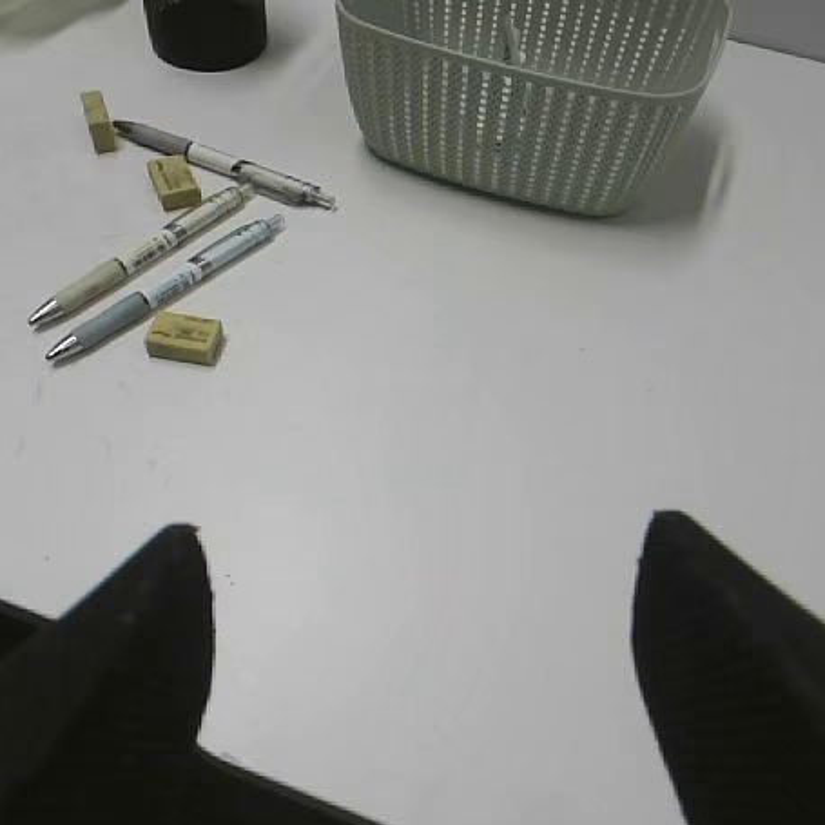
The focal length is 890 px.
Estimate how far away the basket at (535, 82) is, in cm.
49.1
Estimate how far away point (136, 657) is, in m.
0.09
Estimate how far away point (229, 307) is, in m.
0.46
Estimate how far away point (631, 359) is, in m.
0.45
